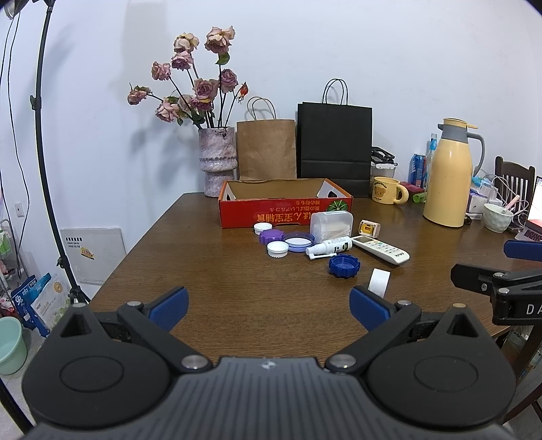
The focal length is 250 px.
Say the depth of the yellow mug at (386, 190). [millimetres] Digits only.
786
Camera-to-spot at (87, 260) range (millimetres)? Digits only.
1063
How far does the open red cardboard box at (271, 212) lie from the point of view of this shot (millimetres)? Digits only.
604
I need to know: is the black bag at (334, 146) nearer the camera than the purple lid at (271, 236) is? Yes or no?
No
